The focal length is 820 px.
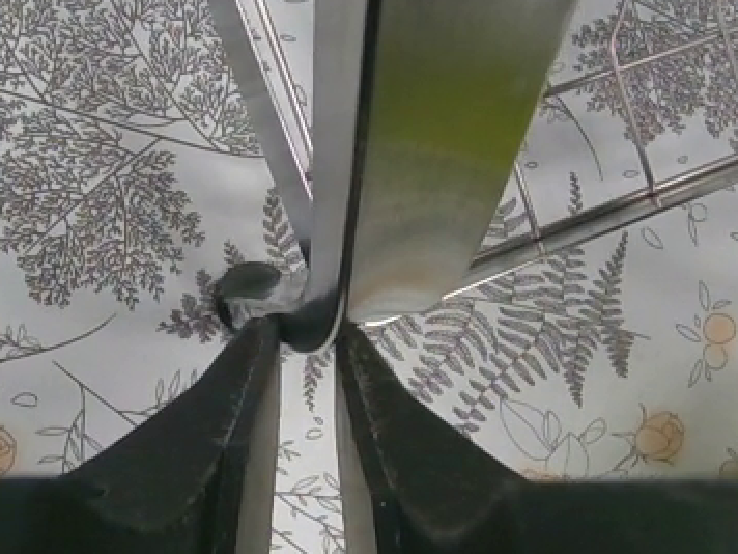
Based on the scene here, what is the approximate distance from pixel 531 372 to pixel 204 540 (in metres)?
0.22

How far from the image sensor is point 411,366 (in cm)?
26.4

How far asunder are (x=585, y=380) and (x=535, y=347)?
22 mm

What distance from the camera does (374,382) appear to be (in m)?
0.11

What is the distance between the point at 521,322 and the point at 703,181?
8.6cm

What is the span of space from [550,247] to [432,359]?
0.06 m

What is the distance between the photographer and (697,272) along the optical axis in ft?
0.96

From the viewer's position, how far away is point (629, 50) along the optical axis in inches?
11.24

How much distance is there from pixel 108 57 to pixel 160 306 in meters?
0.08

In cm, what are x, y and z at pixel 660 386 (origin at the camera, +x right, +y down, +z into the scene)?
(10.0, 3.8, 28.8)

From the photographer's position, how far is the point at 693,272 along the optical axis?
292 millimetres

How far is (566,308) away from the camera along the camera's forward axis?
0.28m

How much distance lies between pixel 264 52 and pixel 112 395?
0.11 m

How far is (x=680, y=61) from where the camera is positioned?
0.29 metres

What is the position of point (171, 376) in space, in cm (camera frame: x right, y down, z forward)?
(-6.0, 3.0, 24.3)

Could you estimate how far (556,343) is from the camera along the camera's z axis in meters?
0.28

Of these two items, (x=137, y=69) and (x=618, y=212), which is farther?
(x=618, y=212)

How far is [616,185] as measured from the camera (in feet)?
0.93

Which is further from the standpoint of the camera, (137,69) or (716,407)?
(716,407)

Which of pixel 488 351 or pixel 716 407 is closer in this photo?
pixel 488 351

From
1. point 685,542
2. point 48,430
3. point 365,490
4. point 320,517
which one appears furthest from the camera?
point 320,517

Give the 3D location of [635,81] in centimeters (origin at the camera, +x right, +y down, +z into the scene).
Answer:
(9.2, -6.8, 28.6)

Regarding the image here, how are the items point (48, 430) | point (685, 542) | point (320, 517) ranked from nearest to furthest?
1. point (685, 542)
2. point (48, 430)
3. point (320, 517)
